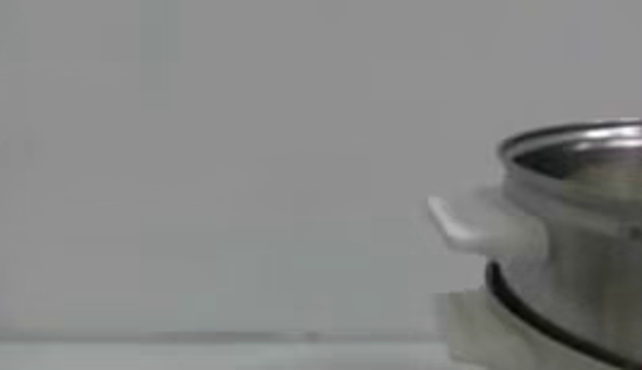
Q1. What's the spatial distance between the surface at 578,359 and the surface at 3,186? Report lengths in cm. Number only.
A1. 52.4

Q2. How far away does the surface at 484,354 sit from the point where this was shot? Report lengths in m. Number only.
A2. 0.403

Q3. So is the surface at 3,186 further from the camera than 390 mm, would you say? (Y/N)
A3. Y.

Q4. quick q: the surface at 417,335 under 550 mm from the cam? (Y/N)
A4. N.

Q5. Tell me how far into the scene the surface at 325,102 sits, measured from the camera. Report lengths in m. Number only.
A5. 0.690

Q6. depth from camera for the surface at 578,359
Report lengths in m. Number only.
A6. 0.355

